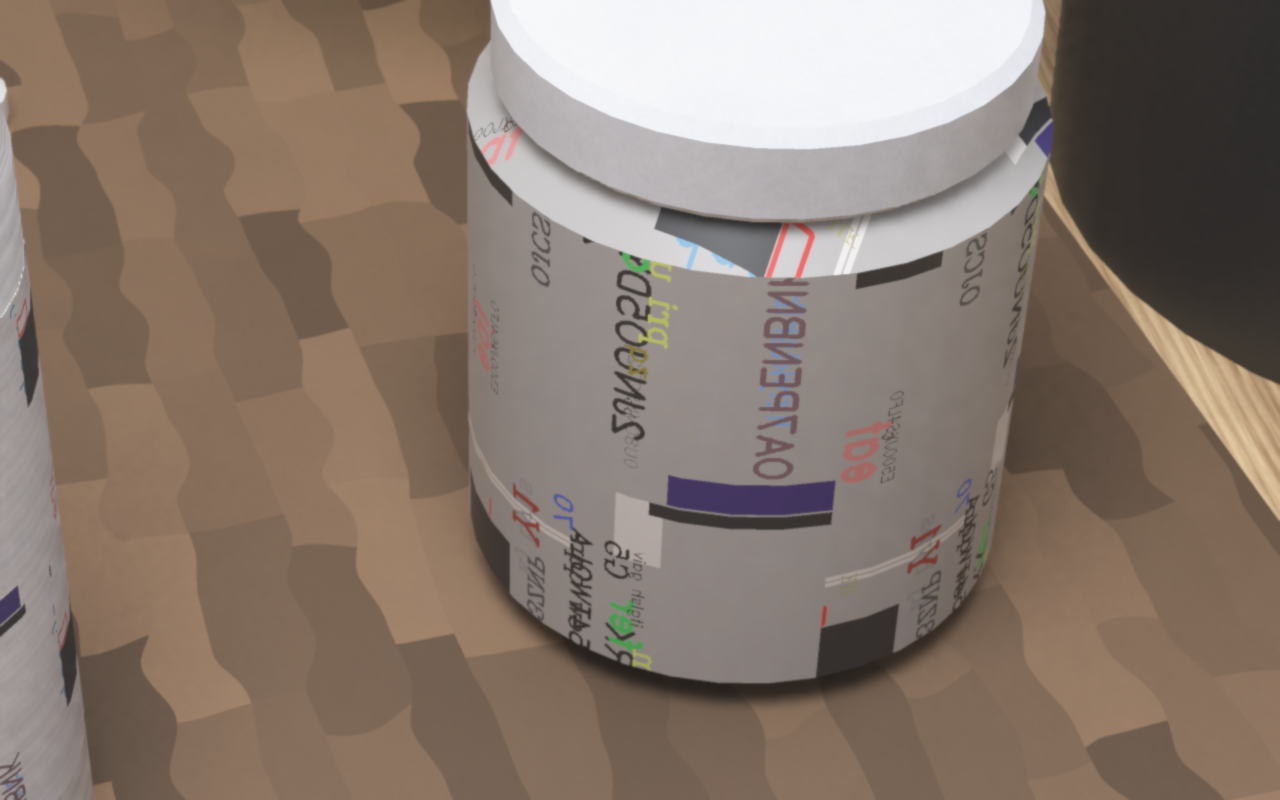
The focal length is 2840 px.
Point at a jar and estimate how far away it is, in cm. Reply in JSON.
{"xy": [748, 318], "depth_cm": 37.5}
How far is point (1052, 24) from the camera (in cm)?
57.7
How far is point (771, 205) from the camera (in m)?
0.368
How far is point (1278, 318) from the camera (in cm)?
48.1
